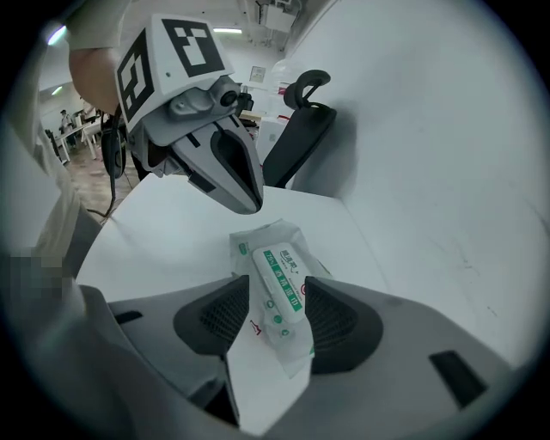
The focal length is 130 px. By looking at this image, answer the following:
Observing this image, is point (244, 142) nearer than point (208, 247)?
Yes

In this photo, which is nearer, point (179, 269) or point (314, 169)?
point (179, 269)

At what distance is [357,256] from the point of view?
0.866 ft

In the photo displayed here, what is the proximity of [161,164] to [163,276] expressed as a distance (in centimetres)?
15.1

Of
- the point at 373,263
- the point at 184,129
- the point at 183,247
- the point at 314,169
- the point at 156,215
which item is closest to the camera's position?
the point at 184,129

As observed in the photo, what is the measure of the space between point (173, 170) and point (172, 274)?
0.469 feet

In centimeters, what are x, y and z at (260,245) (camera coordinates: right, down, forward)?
(-2.2, 4.0, 17.8)

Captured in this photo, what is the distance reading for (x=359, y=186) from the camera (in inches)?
13.61

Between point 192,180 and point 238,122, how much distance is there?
8.8 centimetres

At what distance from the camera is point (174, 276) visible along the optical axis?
14.8 cm

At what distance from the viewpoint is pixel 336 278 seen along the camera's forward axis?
0.218 m

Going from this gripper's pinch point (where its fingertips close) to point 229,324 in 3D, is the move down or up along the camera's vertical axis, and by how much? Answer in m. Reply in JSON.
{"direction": "down", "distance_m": 0.017}

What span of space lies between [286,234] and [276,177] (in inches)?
15.90

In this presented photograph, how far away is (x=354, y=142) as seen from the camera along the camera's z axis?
1.204 ft

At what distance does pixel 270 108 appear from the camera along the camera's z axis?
0.947 metres

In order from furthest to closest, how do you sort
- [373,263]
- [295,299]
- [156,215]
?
[373,263] > [156,215] > [295,299]

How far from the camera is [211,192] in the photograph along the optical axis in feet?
0.379

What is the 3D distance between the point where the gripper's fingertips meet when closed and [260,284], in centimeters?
4.3

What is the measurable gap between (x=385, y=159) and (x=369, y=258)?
0.253 metres

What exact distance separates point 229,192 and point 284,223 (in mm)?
126

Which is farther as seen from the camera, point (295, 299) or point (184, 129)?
point (295, 299)

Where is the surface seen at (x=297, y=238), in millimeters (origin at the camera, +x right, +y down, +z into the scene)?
(33, 34, 202)

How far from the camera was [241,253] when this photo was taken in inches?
6.55

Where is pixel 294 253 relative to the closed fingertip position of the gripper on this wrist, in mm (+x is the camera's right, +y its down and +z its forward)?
(32, 0, 72)

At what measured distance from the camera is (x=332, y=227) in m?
0.311

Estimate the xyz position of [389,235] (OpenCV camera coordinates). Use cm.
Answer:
(25.7, 4.2, 24.0)

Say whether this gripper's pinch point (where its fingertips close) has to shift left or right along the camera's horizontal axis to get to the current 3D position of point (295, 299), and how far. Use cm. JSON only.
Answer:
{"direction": "right", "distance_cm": 2.8}
